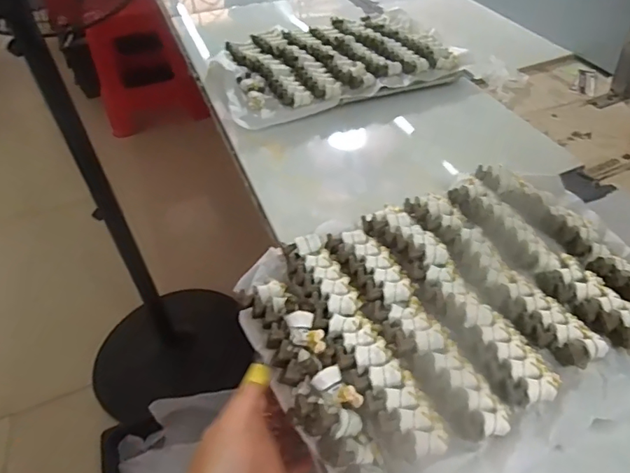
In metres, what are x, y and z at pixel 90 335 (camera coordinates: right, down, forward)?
(-0.710, 0.314, 1.735)

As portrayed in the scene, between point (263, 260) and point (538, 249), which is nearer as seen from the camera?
point (538, 249)

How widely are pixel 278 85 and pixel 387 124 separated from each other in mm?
171

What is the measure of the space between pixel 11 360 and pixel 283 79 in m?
1.41

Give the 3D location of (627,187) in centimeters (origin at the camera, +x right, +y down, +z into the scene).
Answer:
(39.0, -6.0, 55.6)

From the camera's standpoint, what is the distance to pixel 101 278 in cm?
176.6

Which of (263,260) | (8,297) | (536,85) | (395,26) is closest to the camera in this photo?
(263,260)

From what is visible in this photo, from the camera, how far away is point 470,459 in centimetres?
33.4

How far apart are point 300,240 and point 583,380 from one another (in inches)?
10.83

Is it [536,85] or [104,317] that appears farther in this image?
[104,317]

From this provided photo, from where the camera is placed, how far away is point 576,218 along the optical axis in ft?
1.53

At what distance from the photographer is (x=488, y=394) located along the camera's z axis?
35.3cm

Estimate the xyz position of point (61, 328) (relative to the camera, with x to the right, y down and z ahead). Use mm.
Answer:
(-786, 284, 1711)

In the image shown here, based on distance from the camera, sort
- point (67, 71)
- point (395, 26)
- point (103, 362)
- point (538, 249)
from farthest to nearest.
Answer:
1. point (67, 71)
2. point (103, 362)
3. point (395, 26)
4. point (538, 249)

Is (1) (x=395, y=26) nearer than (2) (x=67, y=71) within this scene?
Yes

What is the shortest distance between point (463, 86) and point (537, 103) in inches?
4.73

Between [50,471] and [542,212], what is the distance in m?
1.52

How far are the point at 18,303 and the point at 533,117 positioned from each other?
63.79 inches

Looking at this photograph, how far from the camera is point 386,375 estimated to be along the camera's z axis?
37.4 cm

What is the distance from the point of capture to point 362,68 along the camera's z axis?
0.74m

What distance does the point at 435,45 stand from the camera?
77.8 cm

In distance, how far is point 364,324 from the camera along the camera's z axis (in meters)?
0.42

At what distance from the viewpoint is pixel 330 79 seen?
727mm
